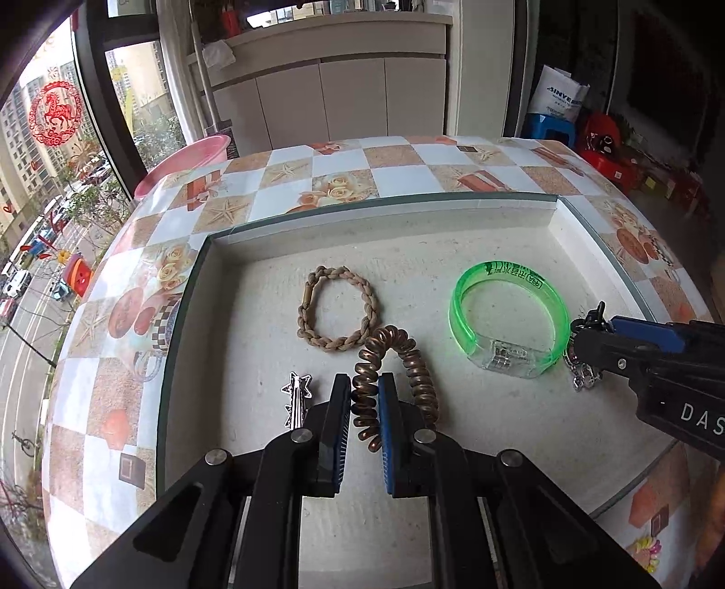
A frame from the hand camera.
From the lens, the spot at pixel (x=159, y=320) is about 17.2 centimetres away.
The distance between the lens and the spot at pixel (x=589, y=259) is 16.6 centimetres.
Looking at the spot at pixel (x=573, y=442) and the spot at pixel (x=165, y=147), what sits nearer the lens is the spot at pixel (x=573, y=442).
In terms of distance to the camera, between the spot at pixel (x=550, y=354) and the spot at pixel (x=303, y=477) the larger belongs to the spot at pixel (x=550, y=354).
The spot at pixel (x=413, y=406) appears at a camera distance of 9.8 centimetres.
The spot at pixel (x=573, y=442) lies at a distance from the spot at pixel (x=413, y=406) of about 10.2 centimetres.
